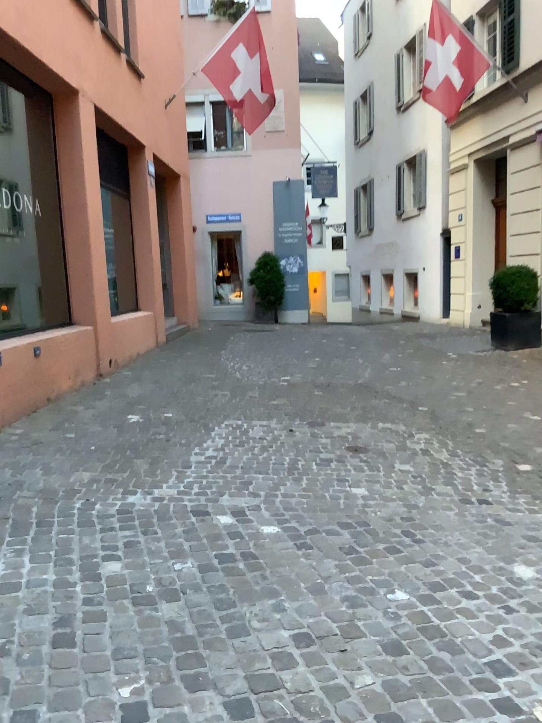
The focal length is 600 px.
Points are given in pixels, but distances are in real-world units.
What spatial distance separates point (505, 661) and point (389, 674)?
1.43ft

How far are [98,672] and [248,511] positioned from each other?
1476 mm

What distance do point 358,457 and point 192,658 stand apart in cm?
252

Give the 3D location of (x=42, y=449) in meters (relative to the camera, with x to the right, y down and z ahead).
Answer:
(-1.59, 0.67, 4.21)

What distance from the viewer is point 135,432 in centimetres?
472

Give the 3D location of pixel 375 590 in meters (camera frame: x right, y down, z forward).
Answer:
(0.44, 0.99, 2.52)

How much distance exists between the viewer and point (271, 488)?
3682 millimetres

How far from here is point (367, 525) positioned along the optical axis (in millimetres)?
3195

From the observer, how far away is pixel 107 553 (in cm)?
270

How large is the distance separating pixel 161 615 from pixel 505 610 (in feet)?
4.48

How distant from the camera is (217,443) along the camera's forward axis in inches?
179

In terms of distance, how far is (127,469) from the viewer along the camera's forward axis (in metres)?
3.87

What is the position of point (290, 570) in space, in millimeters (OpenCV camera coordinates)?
(93, 959, 2660)

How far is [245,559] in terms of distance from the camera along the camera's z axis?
9.01ft

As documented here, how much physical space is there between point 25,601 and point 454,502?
2.41 m

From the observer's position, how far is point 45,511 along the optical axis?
10.3 ft

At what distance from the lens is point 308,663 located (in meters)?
2.01
